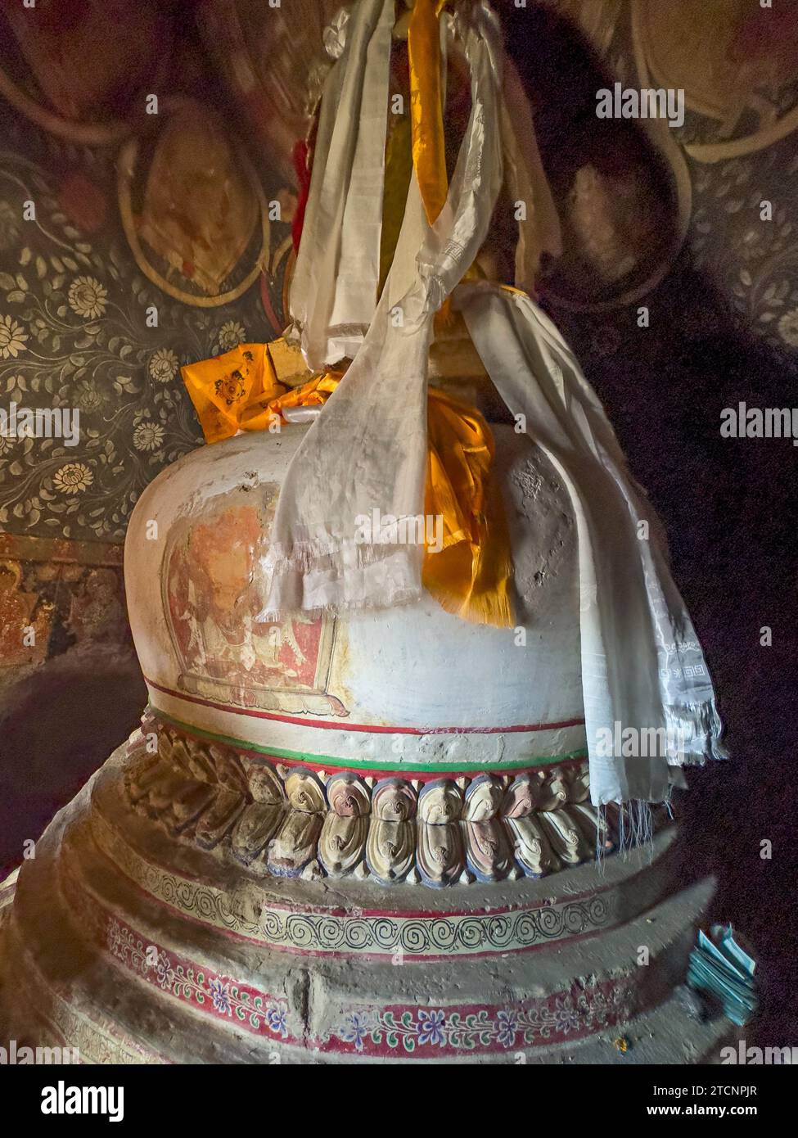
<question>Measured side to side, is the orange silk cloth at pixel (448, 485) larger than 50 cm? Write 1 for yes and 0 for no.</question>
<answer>0</answer>
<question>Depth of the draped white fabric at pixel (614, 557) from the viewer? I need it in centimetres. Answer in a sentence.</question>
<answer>From the viewpoint of this photo, the draped white fabric at pixel (614, 557) is 142 cm away.</answer>
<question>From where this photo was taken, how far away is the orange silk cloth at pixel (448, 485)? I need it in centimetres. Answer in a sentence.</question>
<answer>In this image, the depth of the orange silk cloth at pixel (448, 485) is roughly 129 cm.</answer>
